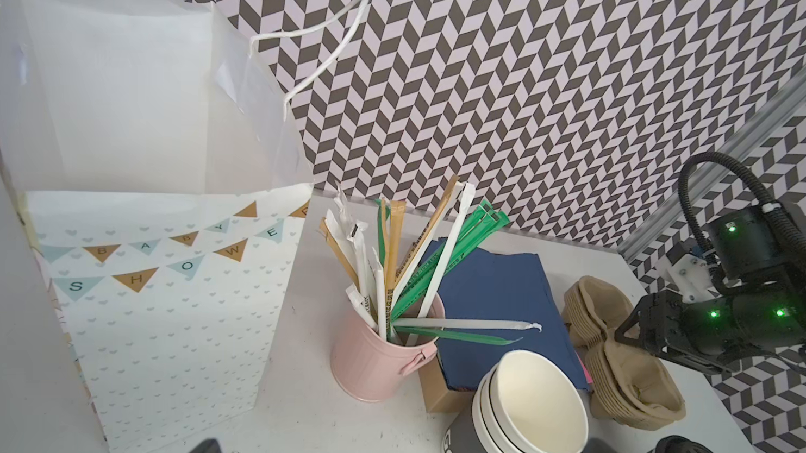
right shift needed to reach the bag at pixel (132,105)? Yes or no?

No

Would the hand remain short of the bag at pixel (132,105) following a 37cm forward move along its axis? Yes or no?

No

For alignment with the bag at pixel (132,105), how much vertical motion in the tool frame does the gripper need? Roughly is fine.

Up by 5cm

